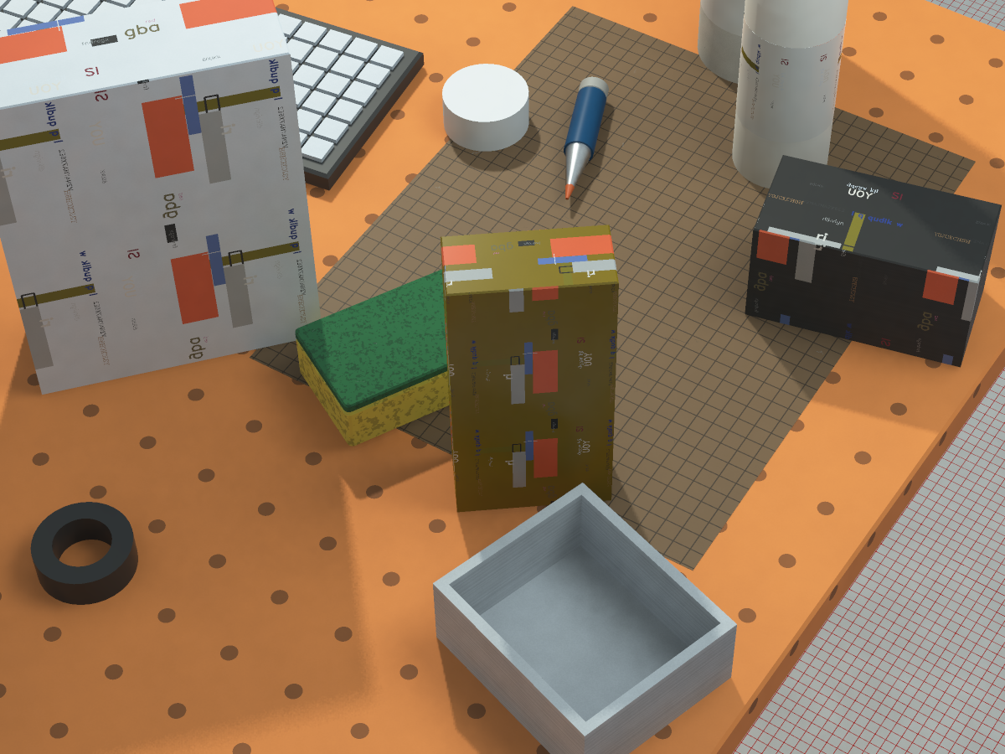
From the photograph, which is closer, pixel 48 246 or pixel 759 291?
pixel 48 246

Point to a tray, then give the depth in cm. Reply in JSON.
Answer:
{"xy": [584, 629], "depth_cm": 116.4}

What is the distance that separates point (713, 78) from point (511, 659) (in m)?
0.502

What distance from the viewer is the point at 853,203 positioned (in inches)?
49.97

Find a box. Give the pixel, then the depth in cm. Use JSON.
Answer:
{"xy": [870, 260], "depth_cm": 124.3}

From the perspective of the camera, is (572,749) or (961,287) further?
(961,287)

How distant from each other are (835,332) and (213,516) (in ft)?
1.232

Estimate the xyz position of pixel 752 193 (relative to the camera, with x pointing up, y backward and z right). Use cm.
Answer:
(11.4, -137.8, 15.5)

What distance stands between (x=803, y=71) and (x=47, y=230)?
44.9 cm

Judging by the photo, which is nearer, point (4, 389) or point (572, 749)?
point (572, 749)

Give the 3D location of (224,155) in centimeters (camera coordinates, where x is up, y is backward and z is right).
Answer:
(11.8, -118.1, -14.8)

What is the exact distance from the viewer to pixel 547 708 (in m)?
1.090

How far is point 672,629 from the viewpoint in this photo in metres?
1.160

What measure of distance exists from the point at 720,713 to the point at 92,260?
1.368ft

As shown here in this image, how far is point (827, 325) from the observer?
4.246 ft

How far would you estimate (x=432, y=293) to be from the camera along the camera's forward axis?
1.277 meters

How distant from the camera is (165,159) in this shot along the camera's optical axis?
1.172 meters

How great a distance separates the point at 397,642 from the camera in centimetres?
116.5

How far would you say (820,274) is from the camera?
126.5 cm
